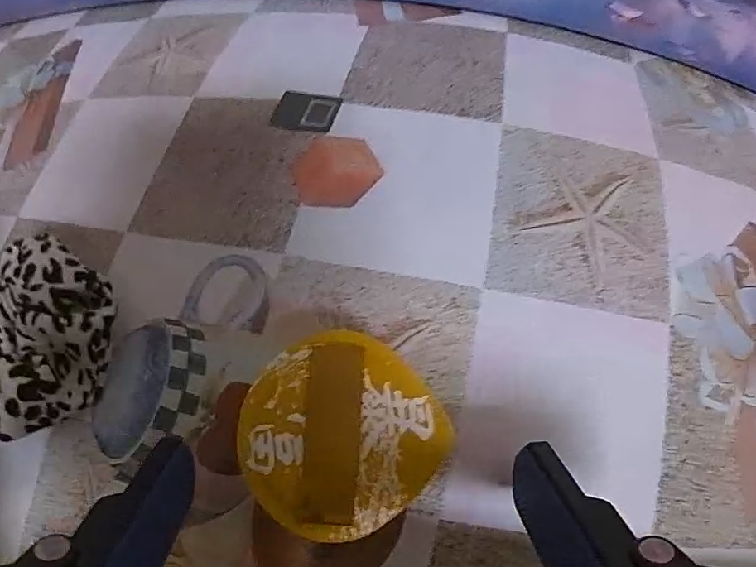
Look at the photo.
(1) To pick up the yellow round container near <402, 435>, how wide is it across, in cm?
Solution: Looks like 4.9 cm.
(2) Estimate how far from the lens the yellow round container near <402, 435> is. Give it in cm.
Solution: Close to 11.7 cm.
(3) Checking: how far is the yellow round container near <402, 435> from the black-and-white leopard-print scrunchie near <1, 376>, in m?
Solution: Best guess: 0.113 m.
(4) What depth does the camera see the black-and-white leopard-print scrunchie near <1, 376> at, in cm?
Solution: It's roughly 12.1 cm from the lens.
